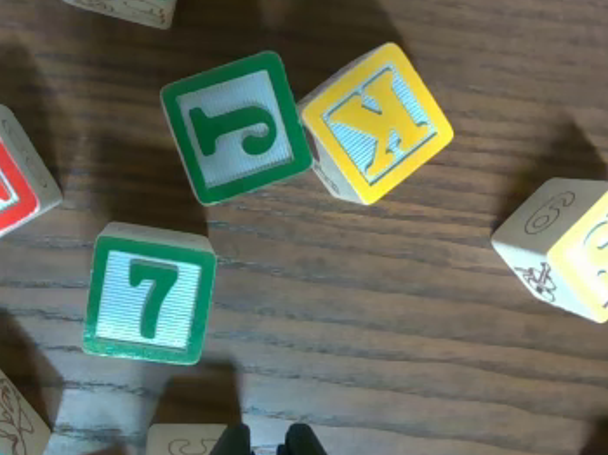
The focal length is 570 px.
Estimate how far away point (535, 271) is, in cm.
17.1
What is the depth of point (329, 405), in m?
0.186
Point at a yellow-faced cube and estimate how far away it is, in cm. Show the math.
Location: (379, 127)
Opposite edges: (335, 76), (404, 178)
Size in the image = sqrt((404 - 335)**2 + (178 - 76)**2) = 123 px
True size ~ 3.1 cm
Distance = focal length * true size / size in the image = 570 * 3.1 / 123 = 14.4 cm
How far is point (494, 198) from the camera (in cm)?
18.3
